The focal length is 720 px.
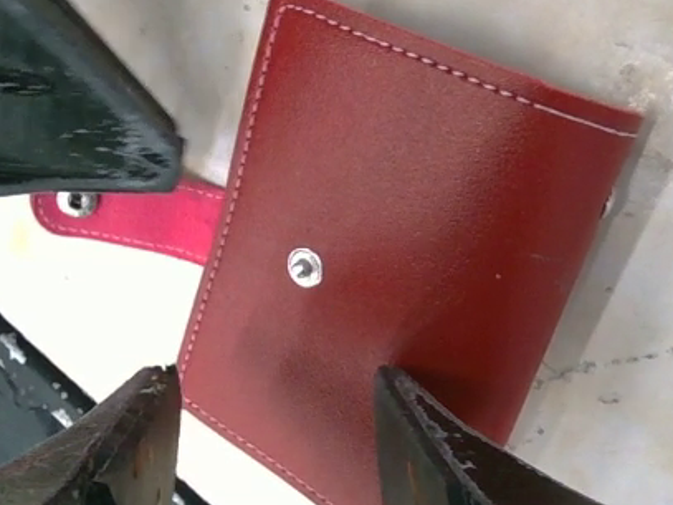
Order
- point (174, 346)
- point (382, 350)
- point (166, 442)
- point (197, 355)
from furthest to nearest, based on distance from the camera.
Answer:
1. point (174, 346)
2. point (197, 355)
3. point (382, 350)
4. point (166, 442)

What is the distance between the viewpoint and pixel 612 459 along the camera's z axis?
0.15m

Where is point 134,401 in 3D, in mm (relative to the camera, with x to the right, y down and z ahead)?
(-33, 25, 115)

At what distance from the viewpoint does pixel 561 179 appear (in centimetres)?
12.7

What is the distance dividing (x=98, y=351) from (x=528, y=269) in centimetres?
13.6

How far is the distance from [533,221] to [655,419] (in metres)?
0.05

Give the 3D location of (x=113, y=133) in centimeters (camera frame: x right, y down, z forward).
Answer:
(-4.7, -2.5, 14.9)

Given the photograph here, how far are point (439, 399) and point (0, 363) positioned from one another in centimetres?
16.0

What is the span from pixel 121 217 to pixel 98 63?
50 millimetres

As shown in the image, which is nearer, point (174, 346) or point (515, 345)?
point (515, 345)

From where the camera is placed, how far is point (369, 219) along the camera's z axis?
0.14m

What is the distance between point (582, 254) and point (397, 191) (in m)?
0.04

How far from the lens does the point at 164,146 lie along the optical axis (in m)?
0.15

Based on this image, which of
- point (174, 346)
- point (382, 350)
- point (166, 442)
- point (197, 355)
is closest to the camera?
point (166, 442)

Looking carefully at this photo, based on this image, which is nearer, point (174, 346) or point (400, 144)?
point (400, 144)

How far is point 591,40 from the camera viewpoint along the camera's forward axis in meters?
0.14

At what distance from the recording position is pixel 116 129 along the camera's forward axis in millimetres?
149

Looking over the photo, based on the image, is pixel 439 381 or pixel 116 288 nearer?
pixel 439 381

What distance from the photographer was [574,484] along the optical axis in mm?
150

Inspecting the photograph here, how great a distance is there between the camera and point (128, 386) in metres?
0.12

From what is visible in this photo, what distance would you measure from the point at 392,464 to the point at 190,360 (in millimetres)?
69

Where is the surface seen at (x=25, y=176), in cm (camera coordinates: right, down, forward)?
(-6.5, -1.6, 14.6)

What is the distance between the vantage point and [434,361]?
0.14 meters
